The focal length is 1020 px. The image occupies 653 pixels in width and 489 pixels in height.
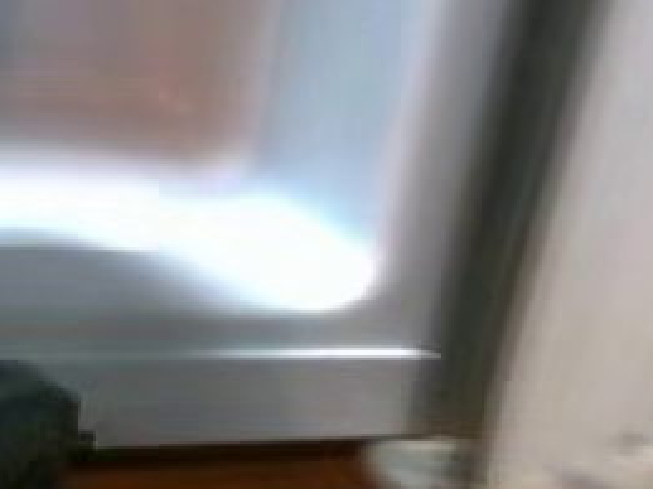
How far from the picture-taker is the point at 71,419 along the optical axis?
10.2 cm

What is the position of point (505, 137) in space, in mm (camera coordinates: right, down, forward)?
(37, -22, 210)

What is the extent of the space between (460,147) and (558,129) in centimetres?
4.2

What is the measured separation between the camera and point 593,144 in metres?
0.176

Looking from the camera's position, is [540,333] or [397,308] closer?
[540,333]

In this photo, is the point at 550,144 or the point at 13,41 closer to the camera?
the point at 550,144

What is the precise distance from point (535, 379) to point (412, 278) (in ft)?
0.170

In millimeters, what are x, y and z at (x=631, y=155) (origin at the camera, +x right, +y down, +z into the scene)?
(51, -15, 171)

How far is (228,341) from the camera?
227 millimetres

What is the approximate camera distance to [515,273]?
192 millimetres

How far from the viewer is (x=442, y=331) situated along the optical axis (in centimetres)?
23.5

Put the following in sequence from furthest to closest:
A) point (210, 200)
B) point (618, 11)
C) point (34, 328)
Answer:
point (210, 200) > point (34, 328) > point (618, 11)

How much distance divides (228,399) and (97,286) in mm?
38

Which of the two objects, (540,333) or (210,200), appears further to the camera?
(210,200)

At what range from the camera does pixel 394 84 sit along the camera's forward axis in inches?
8.80

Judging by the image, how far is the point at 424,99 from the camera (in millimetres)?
220

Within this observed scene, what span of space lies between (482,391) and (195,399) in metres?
0.065

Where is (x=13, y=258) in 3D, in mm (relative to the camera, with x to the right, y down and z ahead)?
(-69, 3, 225)

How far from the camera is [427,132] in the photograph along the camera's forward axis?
0.222 metres

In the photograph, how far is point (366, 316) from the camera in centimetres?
23.5

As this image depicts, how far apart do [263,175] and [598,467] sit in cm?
14.5

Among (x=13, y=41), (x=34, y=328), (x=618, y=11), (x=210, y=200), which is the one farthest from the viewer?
(x=13, y=41)

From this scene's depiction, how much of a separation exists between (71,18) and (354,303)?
20.0 cm
